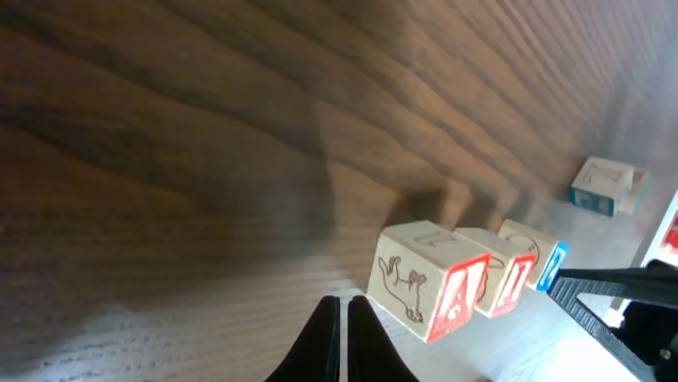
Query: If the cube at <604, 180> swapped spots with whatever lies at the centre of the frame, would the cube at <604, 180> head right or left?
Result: left
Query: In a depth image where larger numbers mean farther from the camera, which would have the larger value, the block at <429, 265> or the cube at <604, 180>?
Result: the cube
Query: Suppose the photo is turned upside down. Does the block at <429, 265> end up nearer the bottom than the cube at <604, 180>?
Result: no
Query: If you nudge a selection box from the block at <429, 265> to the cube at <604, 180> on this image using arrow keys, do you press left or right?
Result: right
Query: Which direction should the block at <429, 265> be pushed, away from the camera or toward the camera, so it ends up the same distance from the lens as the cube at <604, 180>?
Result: away from the camera
